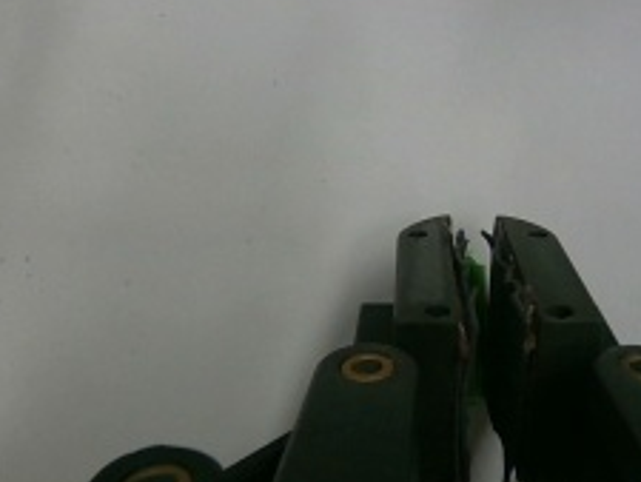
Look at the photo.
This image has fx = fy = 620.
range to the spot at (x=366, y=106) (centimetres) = 12.4
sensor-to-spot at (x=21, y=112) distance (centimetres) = 12.4
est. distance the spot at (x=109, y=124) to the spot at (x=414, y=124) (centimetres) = 5.8
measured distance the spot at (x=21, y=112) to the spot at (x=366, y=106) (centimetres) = 6.4
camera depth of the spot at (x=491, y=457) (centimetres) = 8.7
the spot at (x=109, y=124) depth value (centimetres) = 12.3
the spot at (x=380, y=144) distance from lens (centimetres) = 12.1
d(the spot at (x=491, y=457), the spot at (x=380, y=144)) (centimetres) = 6.2
